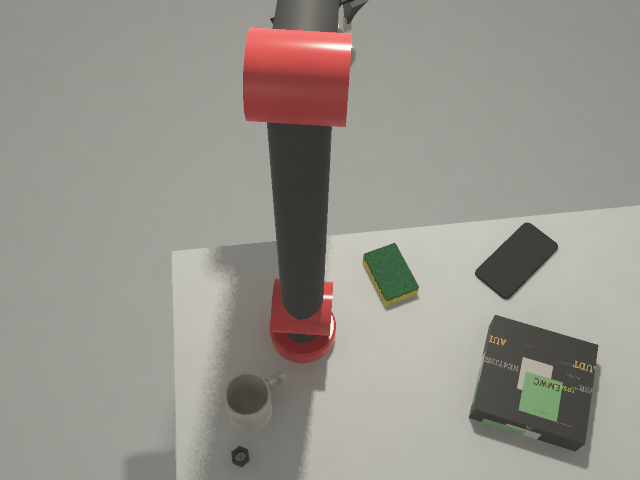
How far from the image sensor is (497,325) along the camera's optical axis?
1173 millimetres

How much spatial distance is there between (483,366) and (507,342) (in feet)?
0.191

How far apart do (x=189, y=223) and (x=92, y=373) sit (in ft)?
1.713

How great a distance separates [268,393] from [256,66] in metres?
0.594

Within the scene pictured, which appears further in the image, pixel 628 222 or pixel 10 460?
pixel 10 460

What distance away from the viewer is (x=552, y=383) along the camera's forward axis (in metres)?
1.125

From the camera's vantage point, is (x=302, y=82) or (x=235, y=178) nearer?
(x=302, y=82)

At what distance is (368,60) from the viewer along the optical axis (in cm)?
252.8

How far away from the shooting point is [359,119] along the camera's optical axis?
2.392m

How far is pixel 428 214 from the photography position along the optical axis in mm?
2207

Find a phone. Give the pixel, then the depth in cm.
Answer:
(516,260), 127.9 cm

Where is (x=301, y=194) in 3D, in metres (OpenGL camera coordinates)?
(-0.020, 0.049, -0.769)

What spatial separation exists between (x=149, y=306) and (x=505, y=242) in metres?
1.114

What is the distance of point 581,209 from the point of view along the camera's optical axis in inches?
87.64

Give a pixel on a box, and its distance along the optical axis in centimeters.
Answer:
[535, 383], 112.4 centimeters

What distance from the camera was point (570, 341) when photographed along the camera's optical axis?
1.161 meters

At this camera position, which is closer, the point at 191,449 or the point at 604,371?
the point at 191,449

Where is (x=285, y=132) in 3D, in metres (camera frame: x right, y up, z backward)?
(-0.032, 0.101, -0.677)

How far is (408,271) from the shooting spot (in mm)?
1244
